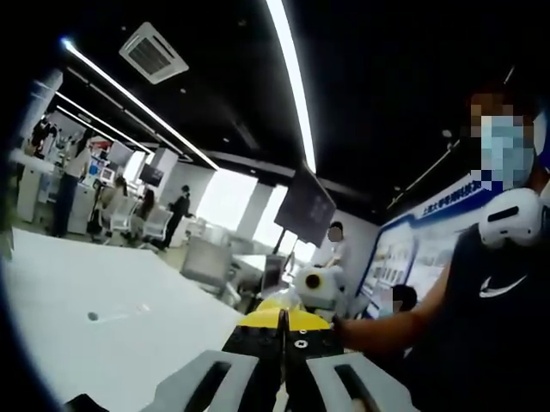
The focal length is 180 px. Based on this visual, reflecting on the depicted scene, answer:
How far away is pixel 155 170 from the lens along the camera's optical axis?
9.169 ft

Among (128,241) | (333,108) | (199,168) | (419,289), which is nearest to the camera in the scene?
(419,289)

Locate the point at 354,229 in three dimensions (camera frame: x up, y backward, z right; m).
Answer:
(-0.126, -4.543, 1.831)

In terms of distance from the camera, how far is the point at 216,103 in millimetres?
2513

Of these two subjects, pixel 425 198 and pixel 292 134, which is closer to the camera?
pixel 425 198

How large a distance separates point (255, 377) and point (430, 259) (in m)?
2.31

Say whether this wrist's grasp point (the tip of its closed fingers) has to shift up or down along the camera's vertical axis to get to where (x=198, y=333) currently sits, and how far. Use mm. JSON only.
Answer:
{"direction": "down", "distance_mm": 357}

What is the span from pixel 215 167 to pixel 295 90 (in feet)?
15.27

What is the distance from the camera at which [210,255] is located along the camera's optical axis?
1605 millimetres

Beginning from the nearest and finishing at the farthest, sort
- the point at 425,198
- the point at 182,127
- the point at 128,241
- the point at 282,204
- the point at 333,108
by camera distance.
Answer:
the point at 282,204 < the point at 333,108 < the point at 425,198 < the point at 128,241 < the point at 182,127

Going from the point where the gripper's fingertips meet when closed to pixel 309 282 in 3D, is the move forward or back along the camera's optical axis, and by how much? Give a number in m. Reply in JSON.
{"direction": "forward", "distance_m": 0.133}

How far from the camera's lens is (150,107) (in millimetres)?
2525

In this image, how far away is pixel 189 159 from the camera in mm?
5471

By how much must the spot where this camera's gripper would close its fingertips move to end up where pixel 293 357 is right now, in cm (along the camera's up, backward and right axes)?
(-0.2, 6.6, 0.6)

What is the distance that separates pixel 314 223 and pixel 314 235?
0.313ft

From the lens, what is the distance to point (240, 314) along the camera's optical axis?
2.787 feet

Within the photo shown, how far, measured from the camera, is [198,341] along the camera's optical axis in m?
0.49

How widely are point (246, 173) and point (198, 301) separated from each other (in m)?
5.14

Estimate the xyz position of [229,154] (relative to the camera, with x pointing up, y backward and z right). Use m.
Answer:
(1.950, -4.584, -1.534)

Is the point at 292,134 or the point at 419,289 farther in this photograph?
the point at 292,134

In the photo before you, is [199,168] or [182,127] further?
[199,168]

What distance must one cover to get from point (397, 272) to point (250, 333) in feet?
9.70

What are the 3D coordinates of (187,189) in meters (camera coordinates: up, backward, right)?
(0.716, -3.245, -1.950)

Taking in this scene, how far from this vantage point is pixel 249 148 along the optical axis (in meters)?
3.97

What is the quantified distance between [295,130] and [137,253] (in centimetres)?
288.5

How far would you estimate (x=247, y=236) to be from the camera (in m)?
5.09

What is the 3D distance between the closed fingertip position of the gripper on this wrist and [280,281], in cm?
116.1
